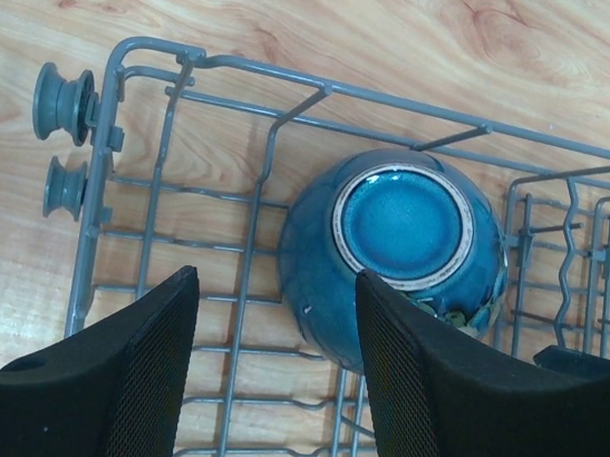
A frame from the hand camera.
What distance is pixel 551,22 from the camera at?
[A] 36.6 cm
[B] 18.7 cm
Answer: A
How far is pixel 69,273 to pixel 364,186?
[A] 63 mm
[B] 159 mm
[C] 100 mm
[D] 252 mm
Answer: B
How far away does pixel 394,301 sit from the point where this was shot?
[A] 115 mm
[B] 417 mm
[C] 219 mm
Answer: A
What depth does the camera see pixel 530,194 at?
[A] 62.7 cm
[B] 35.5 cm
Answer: B
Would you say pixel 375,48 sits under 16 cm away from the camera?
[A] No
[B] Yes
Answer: A
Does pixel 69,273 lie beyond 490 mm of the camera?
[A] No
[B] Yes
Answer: A
